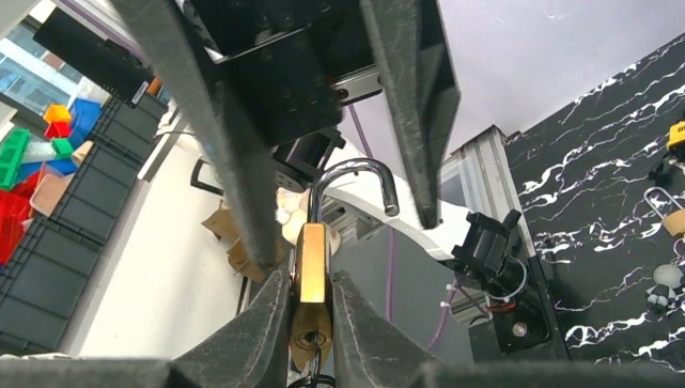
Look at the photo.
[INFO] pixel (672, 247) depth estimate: 53.9 cm.
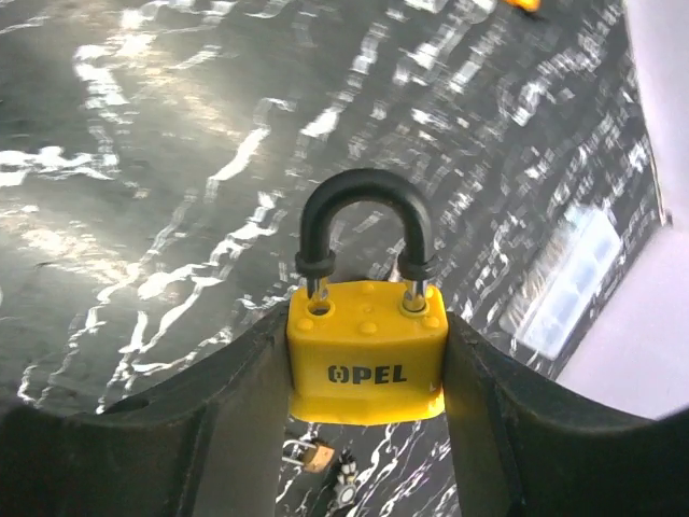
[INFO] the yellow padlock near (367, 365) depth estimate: 12.4 cm.
